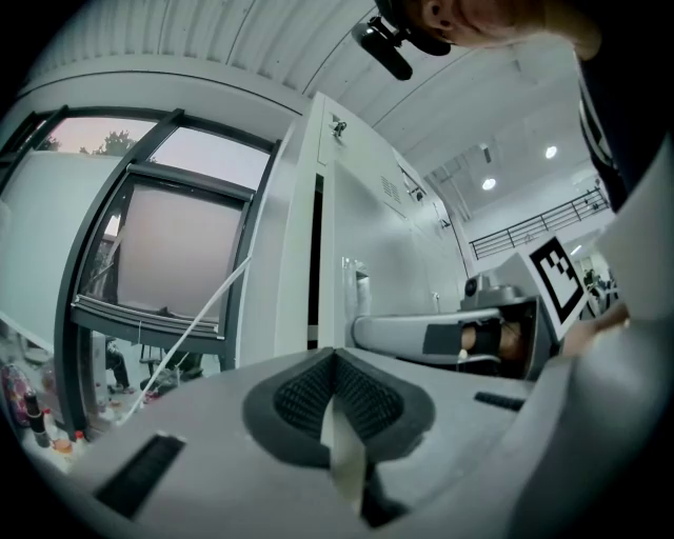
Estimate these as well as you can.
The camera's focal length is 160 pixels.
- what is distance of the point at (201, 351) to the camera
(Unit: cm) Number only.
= 48.6
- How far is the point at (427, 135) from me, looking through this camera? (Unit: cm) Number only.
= 122.2
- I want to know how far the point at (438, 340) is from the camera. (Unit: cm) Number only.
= 8.4
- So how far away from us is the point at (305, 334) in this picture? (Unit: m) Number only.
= 0.136
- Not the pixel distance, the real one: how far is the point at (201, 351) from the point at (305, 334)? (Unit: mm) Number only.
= 678
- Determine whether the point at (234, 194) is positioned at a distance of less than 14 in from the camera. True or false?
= False.
